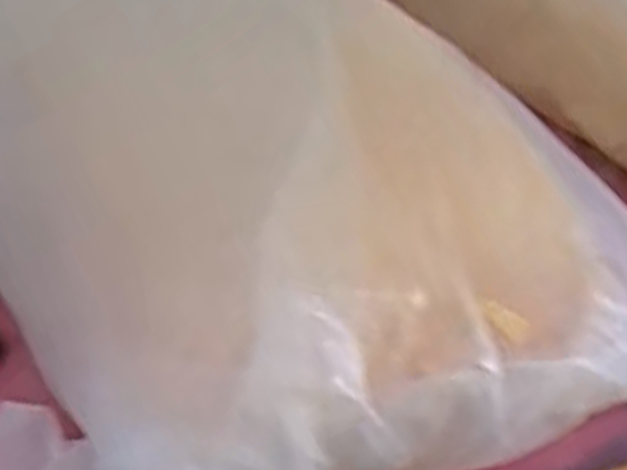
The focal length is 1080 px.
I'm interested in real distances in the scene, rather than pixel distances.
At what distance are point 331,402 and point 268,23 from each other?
306 mm

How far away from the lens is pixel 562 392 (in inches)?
24.38

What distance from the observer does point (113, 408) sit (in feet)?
1.99

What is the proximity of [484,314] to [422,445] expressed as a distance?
83 millimetres

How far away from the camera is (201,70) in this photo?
0.75m

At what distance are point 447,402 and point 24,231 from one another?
37.1cm

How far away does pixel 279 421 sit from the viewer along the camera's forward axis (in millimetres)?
567

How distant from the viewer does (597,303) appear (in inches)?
26.15

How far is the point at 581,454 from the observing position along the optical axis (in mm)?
792

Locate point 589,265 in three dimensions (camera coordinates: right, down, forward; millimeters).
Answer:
(174, 19, 679)

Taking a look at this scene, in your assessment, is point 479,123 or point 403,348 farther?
point 479,123

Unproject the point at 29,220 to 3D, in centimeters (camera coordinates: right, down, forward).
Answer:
(-21.2, -1.1, 80.4)

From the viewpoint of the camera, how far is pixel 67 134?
798 millimetres

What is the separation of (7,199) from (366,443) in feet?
1.20

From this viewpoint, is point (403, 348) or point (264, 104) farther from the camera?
point (264, 104)

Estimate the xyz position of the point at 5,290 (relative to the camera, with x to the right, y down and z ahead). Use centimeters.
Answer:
(-23.3, 4.2, 81.2)

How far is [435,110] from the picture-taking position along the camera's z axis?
2.374 feet

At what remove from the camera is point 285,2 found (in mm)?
762

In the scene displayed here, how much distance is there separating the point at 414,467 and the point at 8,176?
0.39 m

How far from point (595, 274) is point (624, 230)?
1.58 inches
